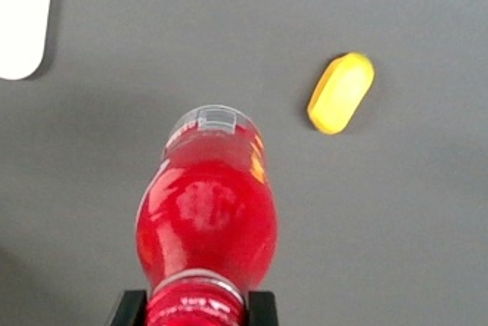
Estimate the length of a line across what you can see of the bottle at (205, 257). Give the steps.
True size ≈ 4.4 cm
Opposite edges: (139, 257), (272, 257)
Size in the image = 272 − 139 = 133 px
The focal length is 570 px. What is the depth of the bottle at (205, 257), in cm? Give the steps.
Depth = focal length × true size / size in the image = 570 × 4.4 / 133 = 18.9 cm
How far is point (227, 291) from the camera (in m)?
0.14
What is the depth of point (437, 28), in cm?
55.1
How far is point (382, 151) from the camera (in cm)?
59.4
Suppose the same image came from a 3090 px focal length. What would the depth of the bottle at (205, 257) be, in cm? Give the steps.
Depth = focal length × true size / size in the image = 3090 × 4.4 / 133 = 102.2 cm
